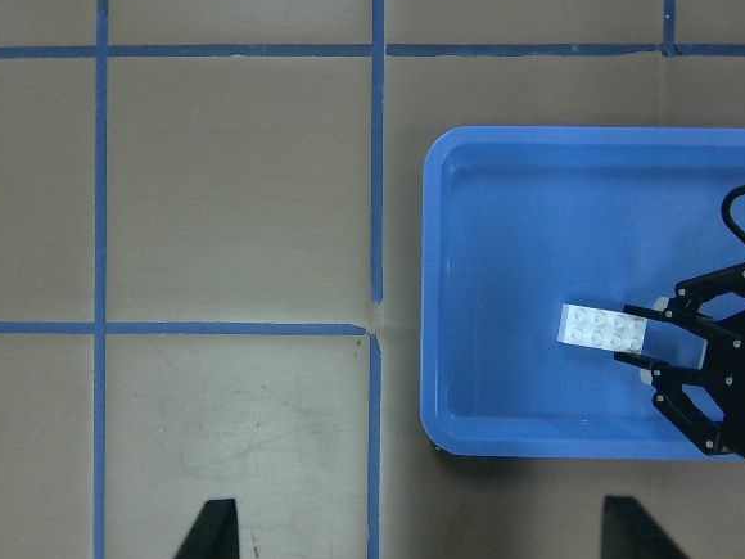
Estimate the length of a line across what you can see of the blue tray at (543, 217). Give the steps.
Real span ≈ 26.1 cm
Opposite edges: (599, 456), (604, 128)
Span in the image = √((604 - 599)² + (456 - 128)²) = 328 px
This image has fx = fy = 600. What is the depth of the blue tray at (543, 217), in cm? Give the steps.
Distance = focal length × real span / span in the image = 600 × 26.1 / 328 = 47.7 cm
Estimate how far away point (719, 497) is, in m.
0.504
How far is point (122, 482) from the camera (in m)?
0.519
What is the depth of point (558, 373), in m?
0.507
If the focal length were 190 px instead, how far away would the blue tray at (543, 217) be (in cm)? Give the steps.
Distance = focal length × real span / span in the image = 190 × 26.1 / 328 = 15.1 cm
